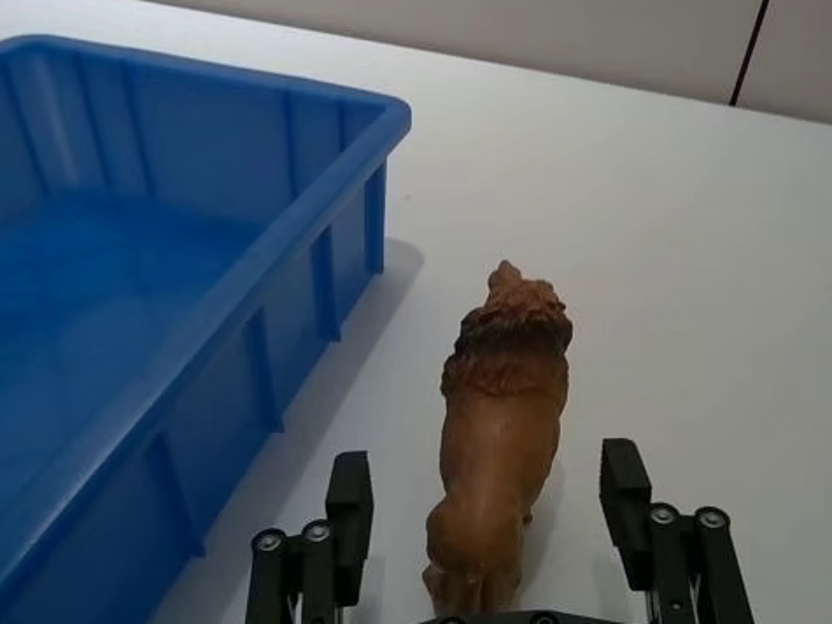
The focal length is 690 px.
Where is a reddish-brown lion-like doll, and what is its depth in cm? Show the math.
Pixel: (505, 397)
Opposite edges: (442, 433), (555, 449)
Apparent span = sqrt((555 - 442)^2 + (449 - 433)^2) = 114 px
Actual span ≈ 2.9 cm
Depth = focal length * actual span / apparent span = 690 * 2.9 / 114 = 17.6 cm
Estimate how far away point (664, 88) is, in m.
0.510
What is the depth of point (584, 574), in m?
0.196
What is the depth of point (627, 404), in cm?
25.4
